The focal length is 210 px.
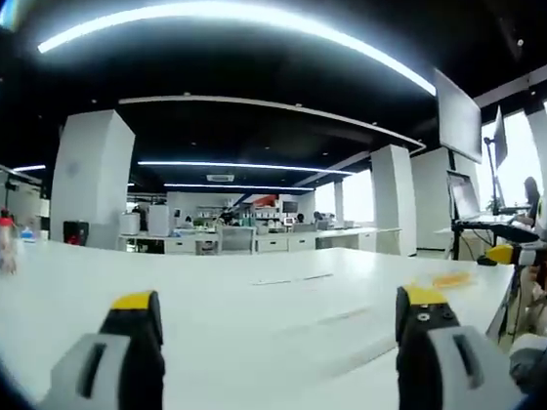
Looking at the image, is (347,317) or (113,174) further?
(113,174)

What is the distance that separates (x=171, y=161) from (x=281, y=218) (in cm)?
347.2

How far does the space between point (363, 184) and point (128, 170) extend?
648.6 cm

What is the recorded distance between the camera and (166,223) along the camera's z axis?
230.5 cm

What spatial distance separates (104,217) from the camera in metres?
2.121

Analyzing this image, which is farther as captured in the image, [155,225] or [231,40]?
[155,225]

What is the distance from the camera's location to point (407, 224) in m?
3.929

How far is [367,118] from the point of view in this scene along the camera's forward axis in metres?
3.407

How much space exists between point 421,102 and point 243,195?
16.761 feet

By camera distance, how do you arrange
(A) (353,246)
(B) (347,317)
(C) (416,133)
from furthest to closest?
(C) (416,133)
(A) (353,246)
(B) (347,317)

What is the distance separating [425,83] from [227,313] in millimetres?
3086

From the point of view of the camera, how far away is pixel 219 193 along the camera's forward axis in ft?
19.182

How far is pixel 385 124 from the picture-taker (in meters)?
3.551

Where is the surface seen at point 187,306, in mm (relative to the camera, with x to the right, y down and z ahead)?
(-196, 231, 399)

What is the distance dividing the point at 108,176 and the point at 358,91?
397.7cm

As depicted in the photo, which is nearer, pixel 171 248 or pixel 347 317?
pixel 347 317

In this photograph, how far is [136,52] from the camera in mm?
1470

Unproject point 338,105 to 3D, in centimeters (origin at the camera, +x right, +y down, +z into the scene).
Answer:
(109.8, -166.6, 306.7)

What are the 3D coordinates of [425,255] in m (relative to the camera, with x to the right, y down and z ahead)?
(3.459, 1.187, 3.663)

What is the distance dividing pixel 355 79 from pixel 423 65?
1.095m

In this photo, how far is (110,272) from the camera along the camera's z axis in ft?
1.757

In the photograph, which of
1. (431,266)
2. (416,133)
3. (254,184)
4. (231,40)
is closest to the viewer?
(431,266)

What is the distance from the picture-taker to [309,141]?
14.302ft
